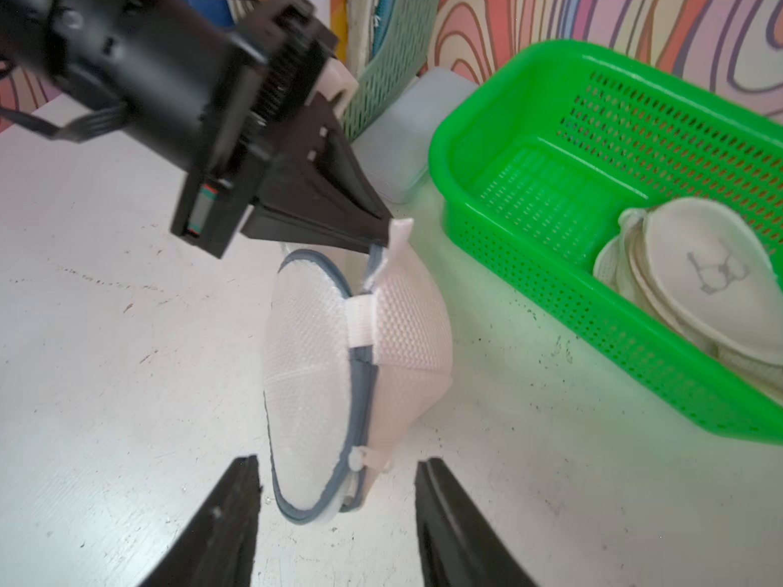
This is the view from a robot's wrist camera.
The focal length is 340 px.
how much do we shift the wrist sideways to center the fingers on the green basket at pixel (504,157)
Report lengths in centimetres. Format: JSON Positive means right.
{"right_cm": 19.6}

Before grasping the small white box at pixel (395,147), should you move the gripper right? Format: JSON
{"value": true}

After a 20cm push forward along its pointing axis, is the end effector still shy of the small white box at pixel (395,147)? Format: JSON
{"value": true}

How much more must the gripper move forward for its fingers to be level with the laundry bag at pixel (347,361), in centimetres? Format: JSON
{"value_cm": 6.9}

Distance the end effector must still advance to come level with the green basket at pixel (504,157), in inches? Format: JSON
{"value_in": 15.1}

